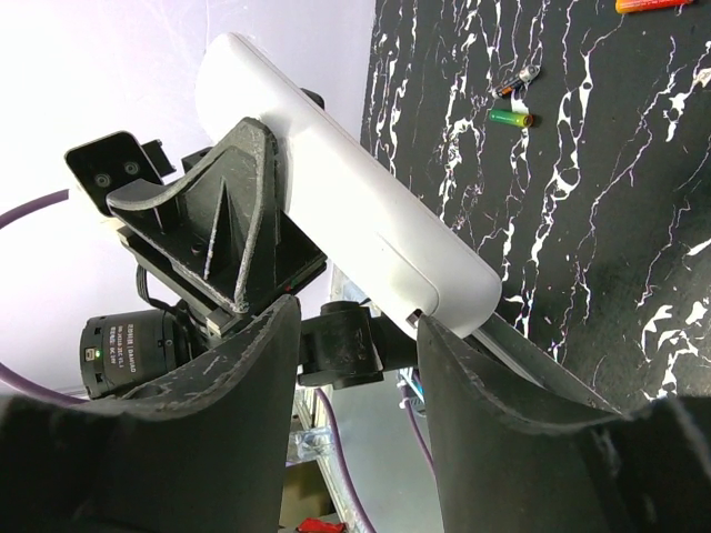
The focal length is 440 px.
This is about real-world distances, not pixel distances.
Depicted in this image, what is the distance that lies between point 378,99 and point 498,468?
0.58 metres

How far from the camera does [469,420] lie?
8.8 cm

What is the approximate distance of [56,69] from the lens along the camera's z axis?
51.5 cm

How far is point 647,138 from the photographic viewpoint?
265mm

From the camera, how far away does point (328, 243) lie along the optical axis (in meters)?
0.17

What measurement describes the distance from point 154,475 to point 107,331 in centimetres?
25.0

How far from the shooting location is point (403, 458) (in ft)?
1.94

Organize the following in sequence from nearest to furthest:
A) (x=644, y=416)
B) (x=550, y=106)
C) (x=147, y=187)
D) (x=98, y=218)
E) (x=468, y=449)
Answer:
(x=644, y=416) < (x=468, y=449) < (x=147, y=187) < (x=98, y=218) < (x=550, y=106)

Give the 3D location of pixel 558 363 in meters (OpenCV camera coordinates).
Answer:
(0.156, 0.073, 0.341)

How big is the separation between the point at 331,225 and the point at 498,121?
0.28m

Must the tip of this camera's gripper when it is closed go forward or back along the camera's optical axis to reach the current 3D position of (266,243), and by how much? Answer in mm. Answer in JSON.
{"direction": "forward", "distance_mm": 25}

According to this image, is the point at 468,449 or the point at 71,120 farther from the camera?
the point at 71,120

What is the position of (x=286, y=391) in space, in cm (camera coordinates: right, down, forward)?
(-2.0, 3.3, 12.0)

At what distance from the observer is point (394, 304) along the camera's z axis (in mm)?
158

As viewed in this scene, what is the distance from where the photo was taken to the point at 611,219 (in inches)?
11.43

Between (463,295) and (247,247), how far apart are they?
0.08m

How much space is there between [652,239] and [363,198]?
215 millimetres

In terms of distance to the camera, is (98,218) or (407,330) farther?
(98,218)

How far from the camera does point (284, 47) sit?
1.931 ft

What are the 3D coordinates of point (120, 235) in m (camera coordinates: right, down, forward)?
(-0.125, -0.018, 0.226)

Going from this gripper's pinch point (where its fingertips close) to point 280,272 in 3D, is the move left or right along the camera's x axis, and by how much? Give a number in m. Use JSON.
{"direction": "left", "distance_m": 0.035}

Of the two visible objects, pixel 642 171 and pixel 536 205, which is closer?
pixel 642 171

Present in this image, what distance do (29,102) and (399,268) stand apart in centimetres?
59.1

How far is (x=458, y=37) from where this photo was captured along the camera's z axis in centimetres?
42.4

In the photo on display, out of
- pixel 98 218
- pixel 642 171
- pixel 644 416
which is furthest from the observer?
pixel 642 171

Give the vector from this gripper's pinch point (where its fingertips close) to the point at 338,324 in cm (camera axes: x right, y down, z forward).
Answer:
(-2.0, 3.4, 28.3)

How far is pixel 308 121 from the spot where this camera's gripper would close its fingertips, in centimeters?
7.4
